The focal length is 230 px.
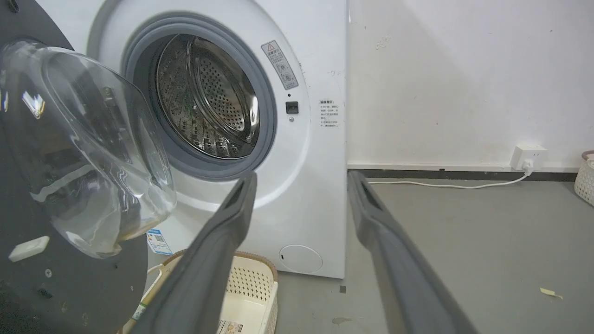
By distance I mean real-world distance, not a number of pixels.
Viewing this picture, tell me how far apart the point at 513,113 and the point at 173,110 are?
110.5cm

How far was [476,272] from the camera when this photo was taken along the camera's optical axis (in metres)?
0.591

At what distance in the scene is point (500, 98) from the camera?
75.9 centimetres

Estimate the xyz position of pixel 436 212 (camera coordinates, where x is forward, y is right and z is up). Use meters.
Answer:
(0.798, 0.502, -0.169)

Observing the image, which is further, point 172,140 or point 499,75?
point 499,75

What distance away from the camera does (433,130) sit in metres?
0.855

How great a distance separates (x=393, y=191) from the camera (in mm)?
925

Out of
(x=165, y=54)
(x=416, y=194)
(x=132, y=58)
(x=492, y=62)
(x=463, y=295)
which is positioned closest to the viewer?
(x=132, y=58)

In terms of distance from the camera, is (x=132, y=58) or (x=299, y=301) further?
(x=299, y=301)

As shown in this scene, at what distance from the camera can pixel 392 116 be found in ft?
2.830

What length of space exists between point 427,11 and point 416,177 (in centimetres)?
60.4

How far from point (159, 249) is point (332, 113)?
2.242 ft

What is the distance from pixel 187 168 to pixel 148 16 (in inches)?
12.10

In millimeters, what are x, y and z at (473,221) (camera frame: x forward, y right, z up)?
(741, 594, -188)

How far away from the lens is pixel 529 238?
25.66 inches

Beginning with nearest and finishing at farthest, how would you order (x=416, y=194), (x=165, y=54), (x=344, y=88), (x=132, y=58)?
(x=344, y=88) → (x=132, y=58) → (x=165, y=54) → (x=416, y=194)

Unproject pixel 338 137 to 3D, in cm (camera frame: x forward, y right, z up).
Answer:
(39.7, 7.5, 4.8)

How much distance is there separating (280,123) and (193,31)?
0.211 meters

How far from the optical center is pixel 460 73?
75.0 cm

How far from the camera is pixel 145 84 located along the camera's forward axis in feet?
1.604

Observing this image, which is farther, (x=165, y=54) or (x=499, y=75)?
(x=499, y=75)

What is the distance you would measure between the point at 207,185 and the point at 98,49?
0.351 meters

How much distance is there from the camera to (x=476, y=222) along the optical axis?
0.733 meters
